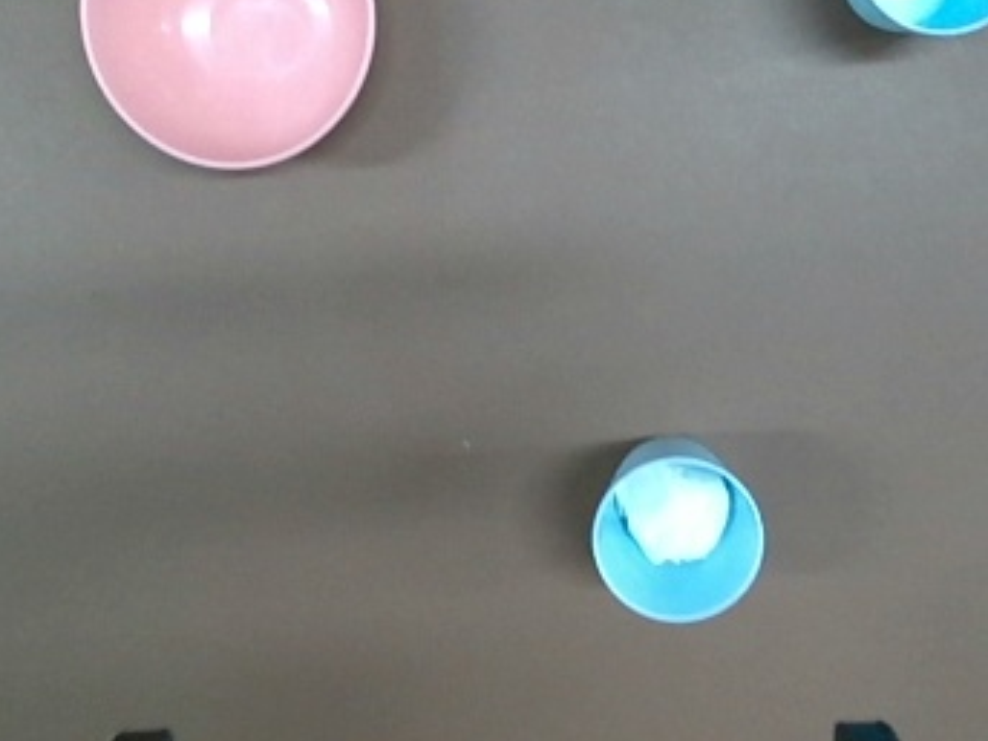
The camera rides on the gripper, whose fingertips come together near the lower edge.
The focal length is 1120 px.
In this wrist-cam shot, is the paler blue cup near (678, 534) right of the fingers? Yes.
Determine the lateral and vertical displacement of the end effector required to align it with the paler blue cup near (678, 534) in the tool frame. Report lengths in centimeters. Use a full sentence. Aligning the claw with the paler blue cup near (678, 534) in the gripper frame takes 6.2 cm right and 8.6 cm down.
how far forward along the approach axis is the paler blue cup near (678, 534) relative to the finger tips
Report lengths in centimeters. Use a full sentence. Only counting the approach direction, the paler blue cup near (678, 534) is forward of the fingertip plane by 38.5 cm.
